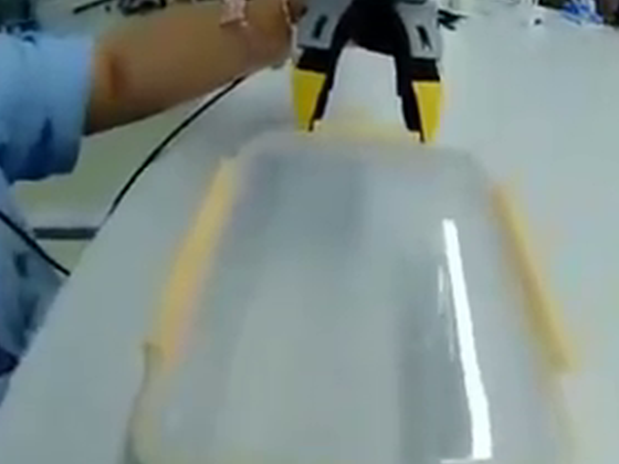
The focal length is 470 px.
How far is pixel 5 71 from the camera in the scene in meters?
0.319

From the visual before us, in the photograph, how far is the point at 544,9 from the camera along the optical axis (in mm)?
1410

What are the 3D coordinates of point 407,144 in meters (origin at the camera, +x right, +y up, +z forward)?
(0.058, 0.054, 0.274)

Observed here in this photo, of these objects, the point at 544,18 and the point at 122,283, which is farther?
the point at 544,18

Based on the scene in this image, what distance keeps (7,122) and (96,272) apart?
17.5 cm

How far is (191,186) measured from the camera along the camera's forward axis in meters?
0.370

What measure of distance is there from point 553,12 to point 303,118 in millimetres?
1642

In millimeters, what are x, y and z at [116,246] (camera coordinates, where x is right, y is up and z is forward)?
(-138, -6, 313)

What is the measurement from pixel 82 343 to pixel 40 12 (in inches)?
207.09

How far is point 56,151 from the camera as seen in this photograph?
0.383m

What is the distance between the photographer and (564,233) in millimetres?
326

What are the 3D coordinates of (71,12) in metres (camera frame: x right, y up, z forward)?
(-2.648, 2.527, 4.266)

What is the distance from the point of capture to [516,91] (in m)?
0.586

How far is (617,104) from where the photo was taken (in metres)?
0.621

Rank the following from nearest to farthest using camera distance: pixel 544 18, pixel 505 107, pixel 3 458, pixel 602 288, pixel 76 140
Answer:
pixel 3 458
pixel 602 288
pixel 76 140
pixel 505 107
pixel 544 18

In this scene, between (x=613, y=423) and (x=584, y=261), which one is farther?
(x=584, y=261)

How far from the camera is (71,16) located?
169.20 inches

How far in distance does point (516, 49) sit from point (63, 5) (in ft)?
16.564

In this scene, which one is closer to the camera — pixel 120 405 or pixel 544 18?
pixel 120 405

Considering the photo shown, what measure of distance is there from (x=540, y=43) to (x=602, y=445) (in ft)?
3.182

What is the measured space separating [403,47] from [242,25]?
0.533 feet

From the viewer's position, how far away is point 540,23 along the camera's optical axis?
3.673 feet

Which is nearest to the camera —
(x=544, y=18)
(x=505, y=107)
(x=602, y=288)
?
(x=602, y=288)
